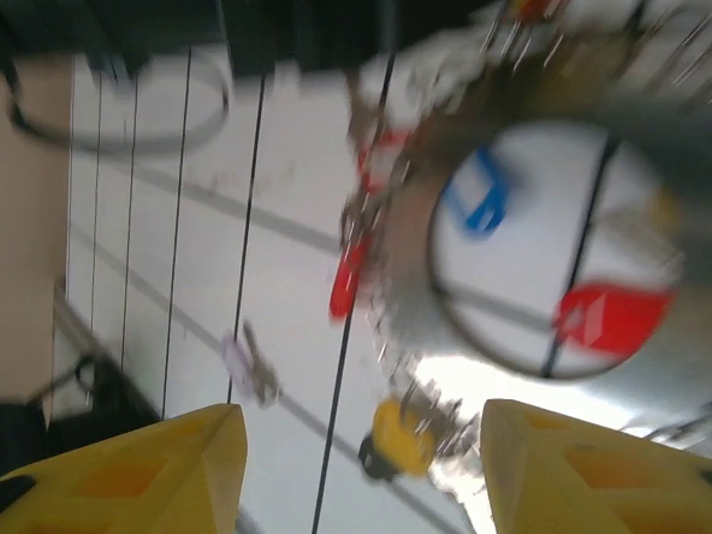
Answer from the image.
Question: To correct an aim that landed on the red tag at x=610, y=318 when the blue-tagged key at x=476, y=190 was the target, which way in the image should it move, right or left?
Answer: left

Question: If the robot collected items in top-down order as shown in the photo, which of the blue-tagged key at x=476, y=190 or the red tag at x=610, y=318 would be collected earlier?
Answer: the blue-tagged key

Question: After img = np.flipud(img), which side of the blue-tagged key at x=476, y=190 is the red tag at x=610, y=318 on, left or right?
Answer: right

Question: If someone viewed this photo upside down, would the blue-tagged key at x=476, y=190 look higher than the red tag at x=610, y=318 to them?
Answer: no

